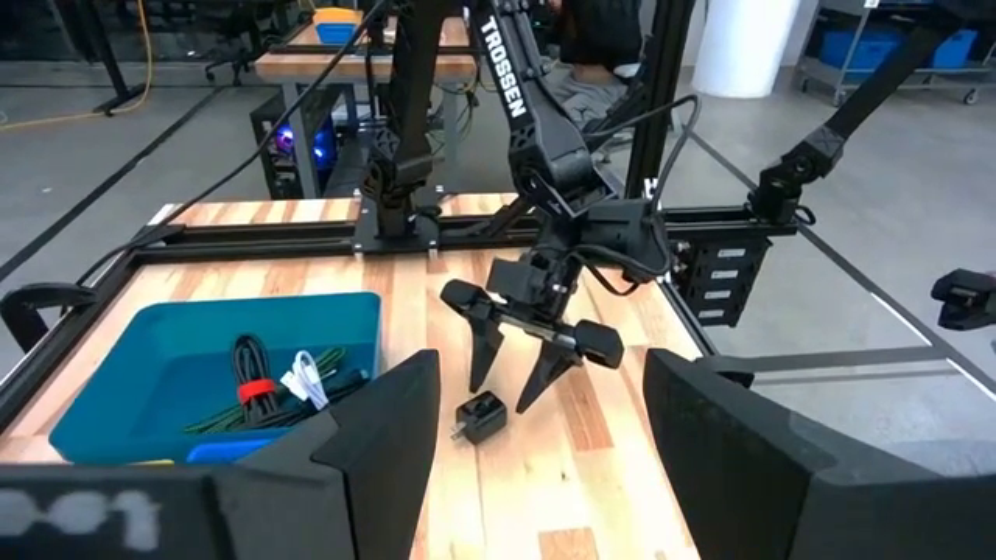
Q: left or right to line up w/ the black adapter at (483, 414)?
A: left
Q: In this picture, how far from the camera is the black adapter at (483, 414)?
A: 47.2 centimeters
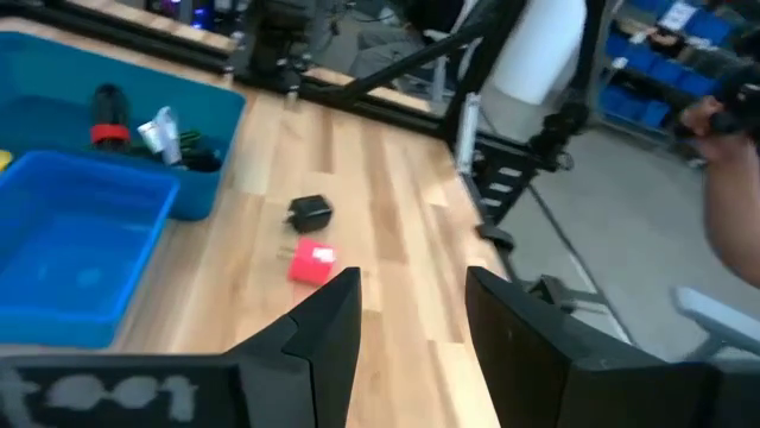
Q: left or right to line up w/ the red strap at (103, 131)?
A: left
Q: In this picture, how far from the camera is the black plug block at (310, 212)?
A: 41.6 centimeters
